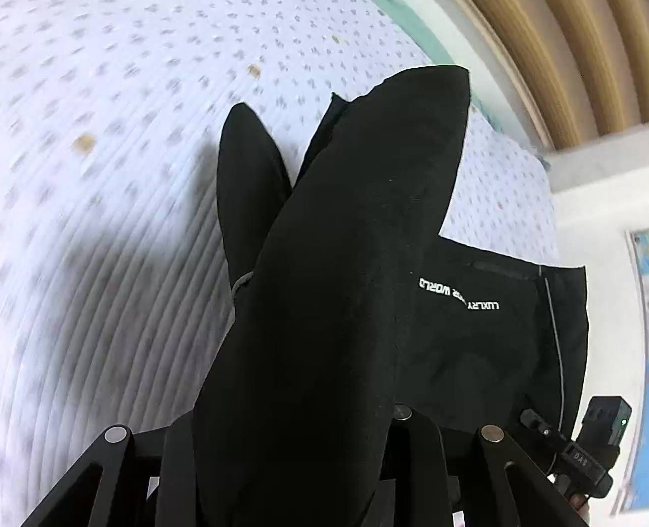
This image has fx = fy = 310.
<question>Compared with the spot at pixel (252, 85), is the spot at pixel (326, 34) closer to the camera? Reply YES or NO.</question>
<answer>NO.</answer>
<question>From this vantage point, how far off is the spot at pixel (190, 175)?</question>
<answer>The camera is 10.2 inches from the spot at pixel (190, 175).</answer>
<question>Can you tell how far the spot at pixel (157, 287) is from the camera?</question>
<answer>Somewhere near 8.7 inches.</answer>
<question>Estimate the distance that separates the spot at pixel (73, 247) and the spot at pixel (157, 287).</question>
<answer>About 3.1 inches apart.</answer>
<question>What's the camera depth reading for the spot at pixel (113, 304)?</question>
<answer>I'd estimate 7.6 inches.</answer>
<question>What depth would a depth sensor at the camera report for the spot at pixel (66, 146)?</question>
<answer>About 7.4 inches from the camera.</answer>
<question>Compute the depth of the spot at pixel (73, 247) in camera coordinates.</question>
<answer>That's 7.1 inches.</answer>
